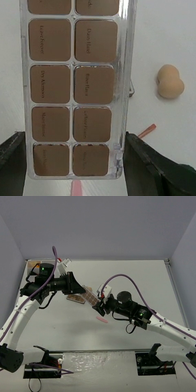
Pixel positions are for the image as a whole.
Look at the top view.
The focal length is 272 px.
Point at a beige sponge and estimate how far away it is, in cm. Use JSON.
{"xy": [170, 81], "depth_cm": 40.8}
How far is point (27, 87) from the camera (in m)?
0.129
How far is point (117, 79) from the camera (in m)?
0.129
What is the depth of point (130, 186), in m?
0.123
